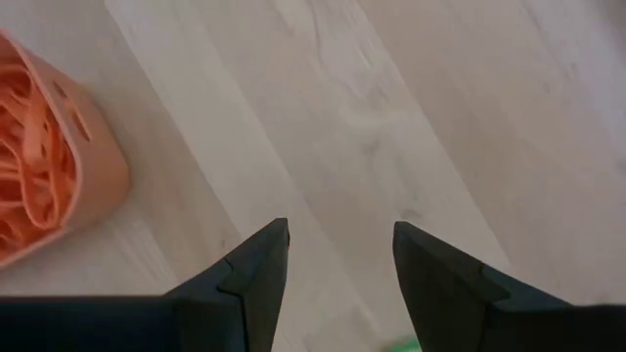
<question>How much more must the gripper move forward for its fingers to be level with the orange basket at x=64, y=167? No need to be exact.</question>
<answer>about 6 cm</answer>
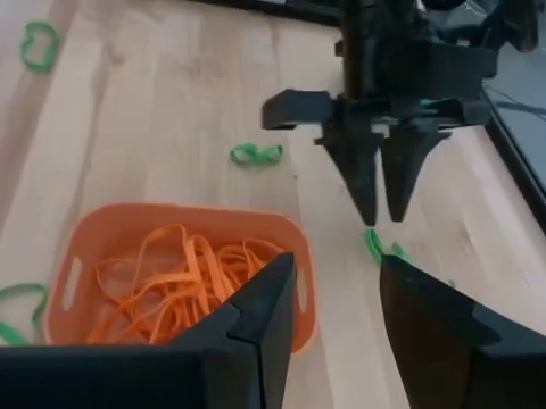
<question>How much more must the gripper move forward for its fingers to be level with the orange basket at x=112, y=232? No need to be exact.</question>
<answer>about 14 cm</answer>
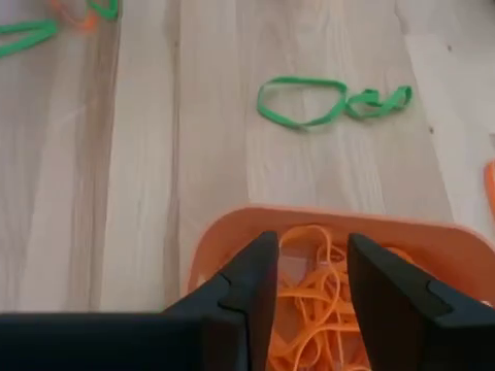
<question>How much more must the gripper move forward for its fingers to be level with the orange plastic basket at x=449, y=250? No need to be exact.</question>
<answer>about 6 cm</answer>
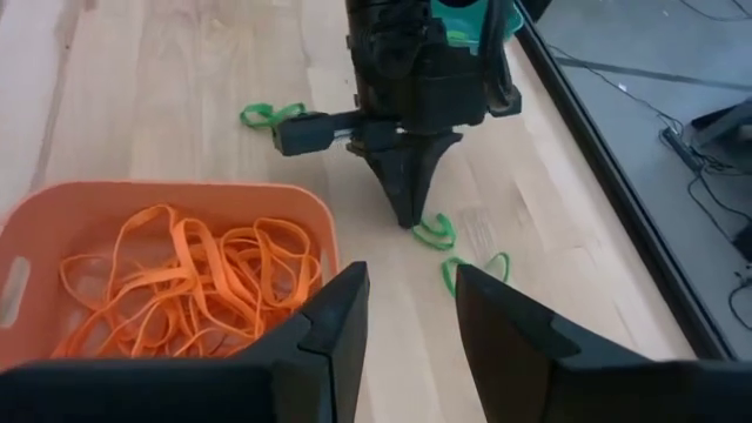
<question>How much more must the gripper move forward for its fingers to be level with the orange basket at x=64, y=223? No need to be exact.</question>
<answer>about 9 cm</answer>
